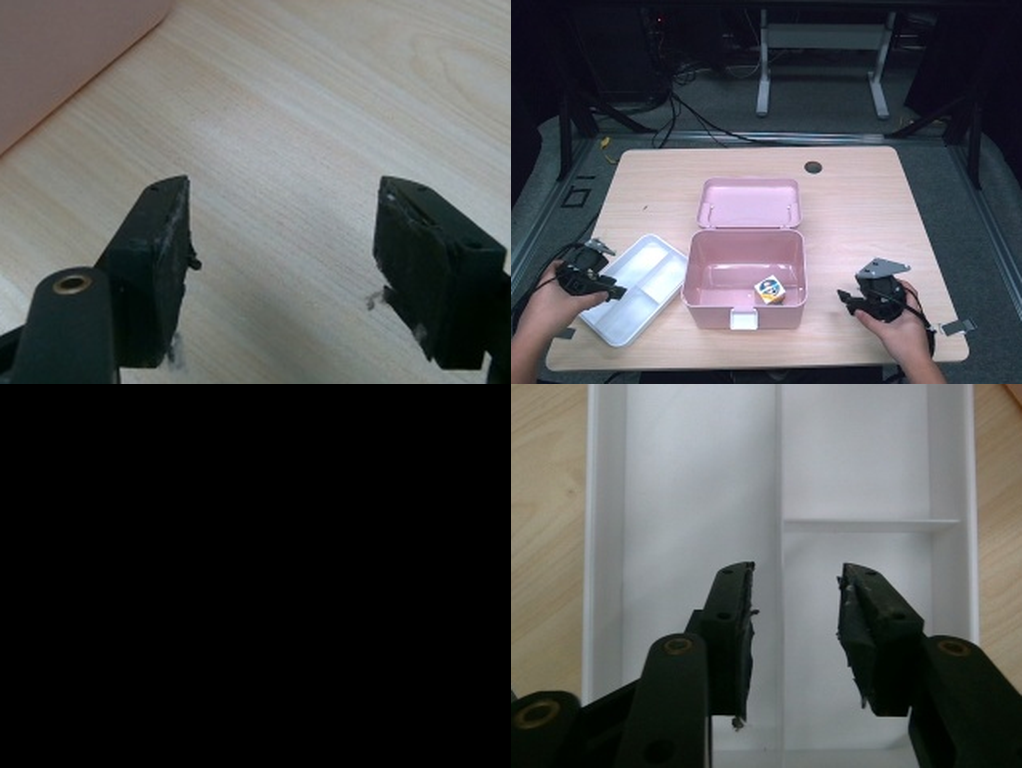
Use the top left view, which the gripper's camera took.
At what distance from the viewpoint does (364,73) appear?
0.586ft

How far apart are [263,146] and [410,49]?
8.3 cm

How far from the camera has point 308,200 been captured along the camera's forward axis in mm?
153

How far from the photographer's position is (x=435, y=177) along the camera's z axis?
0.524 ft

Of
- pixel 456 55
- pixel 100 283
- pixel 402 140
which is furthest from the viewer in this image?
pixel 456 55

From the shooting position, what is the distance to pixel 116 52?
0.167 meters

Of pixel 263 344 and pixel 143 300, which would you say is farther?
pixel 263 344

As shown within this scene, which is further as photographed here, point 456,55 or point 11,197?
point 456,55

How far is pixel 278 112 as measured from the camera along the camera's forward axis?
0.550ft

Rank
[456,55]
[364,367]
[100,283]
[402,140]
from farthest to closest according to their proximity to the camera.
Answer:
[456,55] → [402,140] → [364,367] → [100,283]

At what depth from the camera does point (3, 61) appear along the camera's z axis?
0.415 feet

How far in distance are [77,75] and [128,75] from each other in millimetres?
21

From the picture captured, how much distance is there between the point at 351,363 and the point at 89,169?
0.360 ft

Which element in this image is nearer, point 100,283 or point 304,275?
point 100,283

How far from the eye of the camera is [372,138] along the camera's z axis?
0.165 meters

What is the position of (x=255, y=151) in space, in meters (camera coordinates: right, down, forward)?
(0.000, -0.015, 0.159)

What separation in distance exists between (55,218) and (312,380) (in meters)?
0.099

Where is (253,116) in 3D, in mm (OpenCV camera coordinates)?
(-1, -30, 166)

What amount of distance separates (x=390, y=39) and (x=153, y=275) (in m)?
0.161

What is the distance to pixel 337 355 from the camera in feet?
0.432

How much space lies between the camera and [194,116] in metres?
0.164

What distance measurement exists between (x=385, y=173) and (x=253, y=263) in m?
0.060

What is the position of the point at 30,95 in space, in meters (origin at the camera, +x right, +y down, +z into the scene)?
(-0.077, -0.033, 0.143)
